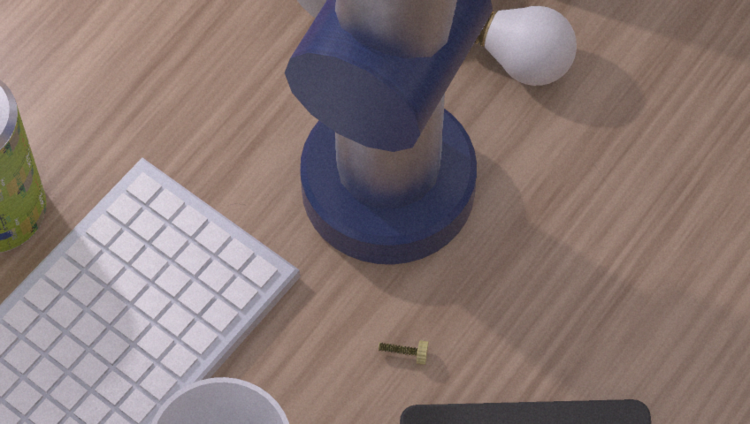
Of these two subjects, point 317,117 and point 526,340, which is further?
point 526,340

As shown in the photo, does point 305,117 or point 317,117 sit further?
point 305,117

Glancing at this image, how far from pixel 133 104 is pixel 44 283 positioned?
0.481 ft

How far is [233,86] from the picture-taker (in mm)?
1299

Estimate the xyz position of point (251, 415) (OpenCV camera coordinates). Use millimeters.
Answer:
(-71, 118, 1139)

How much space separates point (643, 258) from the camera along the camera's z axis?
123.9 cm

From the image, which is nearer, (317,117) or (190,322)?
(317,117)

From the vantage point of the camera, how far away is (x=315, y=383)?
3.938 feet

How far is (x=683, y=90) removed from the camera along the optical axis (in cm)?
129.7

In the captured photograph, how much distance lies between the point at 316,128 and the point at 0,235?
0.681ft

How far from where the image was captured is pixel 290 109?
4.235 feet

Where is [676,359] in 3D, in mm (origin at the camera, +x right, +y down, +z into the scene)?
(185, 91, 1207)

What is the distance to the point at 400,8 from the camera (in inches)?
39.90

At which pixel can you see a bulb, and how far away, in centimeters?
(530, 43), 125.8 centimeters

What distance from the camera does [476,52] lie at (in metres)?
1.311

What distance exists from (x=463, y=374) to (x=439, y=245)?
84 mm

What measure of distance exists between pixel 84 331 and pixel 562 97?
349mm

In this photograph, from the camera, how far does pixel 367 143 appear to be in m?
1.119
